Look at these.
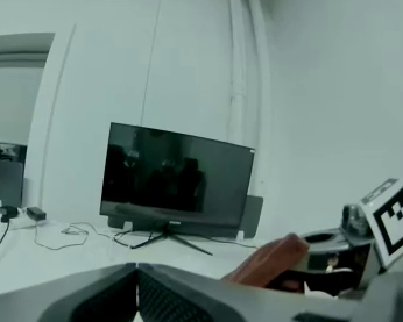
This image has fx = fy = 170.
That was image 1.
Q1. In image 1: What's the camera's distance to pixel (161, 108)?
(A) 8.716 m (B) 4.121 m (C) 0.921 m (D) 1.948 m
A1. C

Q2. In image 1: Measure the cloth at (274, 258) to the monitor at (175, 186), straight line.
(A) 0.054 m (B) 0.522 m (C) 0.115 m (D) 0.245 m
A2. B

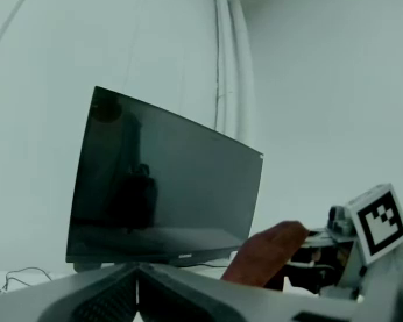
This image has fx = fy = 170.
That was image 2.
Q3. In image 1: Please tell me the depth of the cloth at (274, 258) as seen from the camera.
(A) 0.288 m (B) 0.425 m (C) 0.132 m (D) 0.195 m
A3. D

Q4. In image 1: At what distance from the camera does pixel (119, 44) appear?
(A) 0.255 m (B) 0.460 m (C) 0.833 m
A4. C

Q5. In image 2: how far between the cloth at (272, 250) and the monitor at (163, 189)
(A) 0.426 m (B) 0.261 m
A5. B

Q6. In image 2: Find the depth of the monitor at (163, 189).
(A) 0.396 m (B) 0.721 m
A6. A

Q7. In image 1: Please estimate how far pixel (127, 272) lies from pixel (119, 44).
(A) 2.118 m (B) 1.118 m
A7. B

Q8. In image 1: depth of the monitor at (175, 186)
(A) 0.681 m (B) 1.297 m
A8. A

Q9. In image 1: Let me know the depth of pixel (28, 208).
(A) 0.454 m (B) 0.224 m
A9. A

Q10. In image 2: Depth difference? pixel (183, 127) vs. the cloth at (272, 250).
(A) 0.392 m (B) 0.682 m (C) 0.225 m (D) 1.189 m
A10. C

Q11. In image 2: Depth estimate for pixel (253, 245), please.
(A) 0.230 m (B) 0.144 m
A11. A

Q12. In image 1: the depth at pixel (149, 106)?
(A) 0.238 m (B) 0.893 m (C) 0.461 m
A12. B

